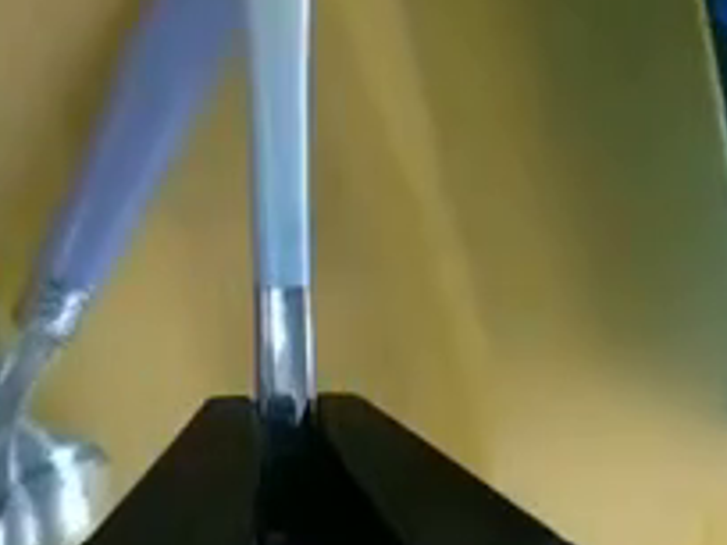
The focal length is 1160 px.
more distant: the point at x=561, y=397 or the point at x=361, y=471 ... the point at x=561, y=397
real distance the point at x=165, y=172 to the point at x=668, y=208 ... 3.7 in
the point at x=668, y=208 distance to camera ... 9.0 in
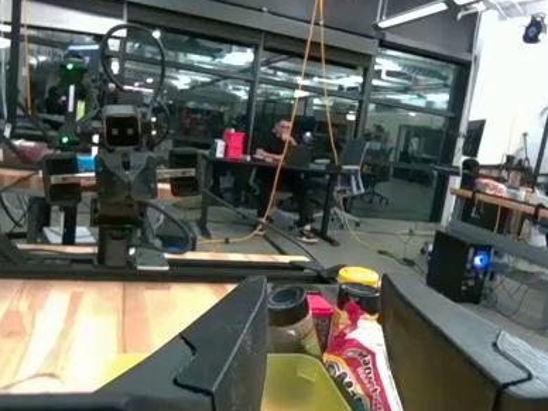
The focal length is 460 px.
more distant: the point at x=509, y=358 or the point at x=293, y=325 ... the point at x=293, y=325
real distance the point at x=21, y=136 to the point at x=493, y=12 ... 187.2 in
the point at x=480, y=140 distance to camera ... 150.0 in
